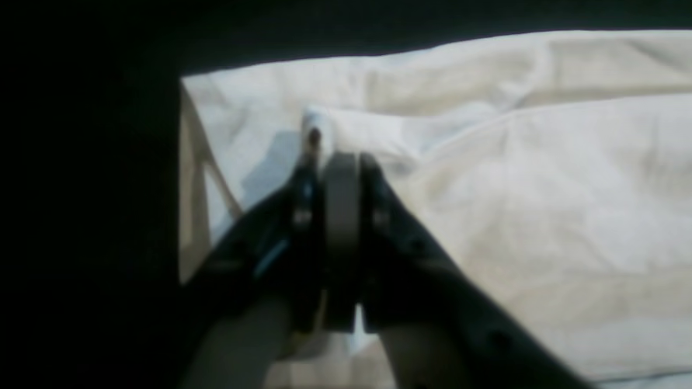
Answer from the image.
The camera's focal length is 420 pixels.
> Distance of the spot at pixel (680, 128) from the lens?
1. 389 millimetres
2. 180 millimetres
3. 83 millimetres
2
> How far is the spot at pixel (421, 33) located from the spot at pixel (361, 377)?
1. 134 millimetres
2. 450 millimetres
3. 200 millimetres
4. 300 millimetres
1
> Looking at this photo, what's the depth of the spot at pixel (551, 161)?
1. 303 millimetres
2. 176 millimetres
3. 102 millimetres
4. 59 millimetres
2
> How far does the spot at pixel (499, 207) lie from the point of view of this shot?
1. 173 millimetres
2. 244 millimetres
1
> Can you tell me whether the spot at pixel (648, 307) or the spot at pixel (361, 377) is closer to the camera?
1. the spot at pixel (361, 377)
2. the spot at pixel (648, 307)
1
> Along the viewing direction, how far away is the spot at pixel (502, 148)?
1. 811 millimetres
2. 375 millimetres
3. 174 millimetres
3
